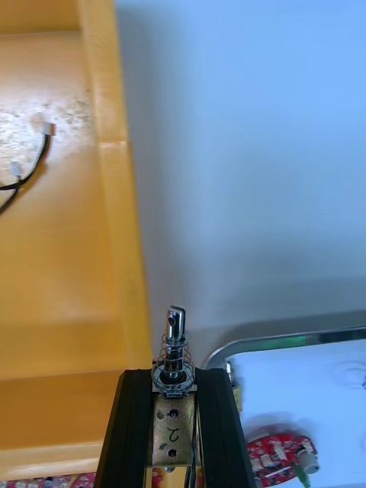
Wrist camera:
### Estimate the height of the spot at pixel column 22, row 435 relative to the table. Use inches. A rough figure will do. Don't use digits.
two inches

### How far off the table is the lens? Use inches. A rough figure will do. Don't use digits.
nine inches

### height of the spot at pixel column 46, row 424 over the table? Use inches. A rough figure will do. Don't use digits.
two inches

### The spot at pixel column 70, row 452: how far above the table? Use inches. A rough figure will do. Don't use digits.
three inches

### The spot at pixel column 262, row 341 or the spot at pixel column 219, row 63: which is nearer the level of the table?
the spot at pixel column 219, row 63

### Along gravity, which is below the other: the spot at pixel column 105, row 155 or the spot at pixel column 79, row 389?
the spot at pixel column 79, row 389

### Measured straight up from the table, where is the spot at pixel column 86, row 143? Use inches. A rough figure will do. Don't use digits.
zero inches

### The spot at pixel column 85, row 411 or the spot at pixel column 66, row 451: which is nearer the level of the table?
the spot at pixel column 85, row 411

